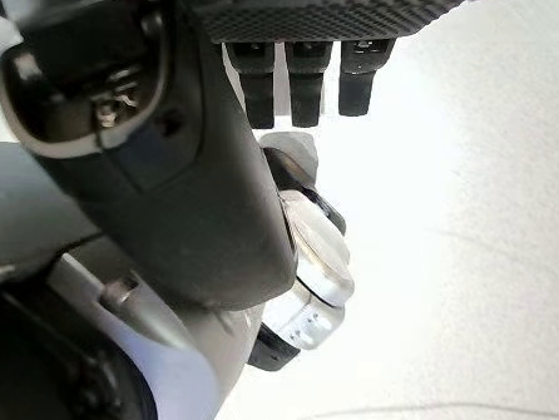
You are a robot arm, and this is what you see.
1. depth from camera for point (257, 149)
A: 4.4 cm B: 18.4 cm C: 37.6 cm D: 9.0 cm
D: 9.0 cm
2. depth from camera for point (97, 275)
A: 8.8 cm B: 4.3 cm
A: 8.8 cm
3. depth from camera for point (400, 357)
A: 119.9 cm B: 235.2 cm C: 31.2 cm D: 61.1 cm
D: 61.1 cm
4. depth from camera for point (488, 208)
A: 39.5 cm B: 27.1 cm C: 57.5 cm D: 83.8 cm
C: 57.5 cm
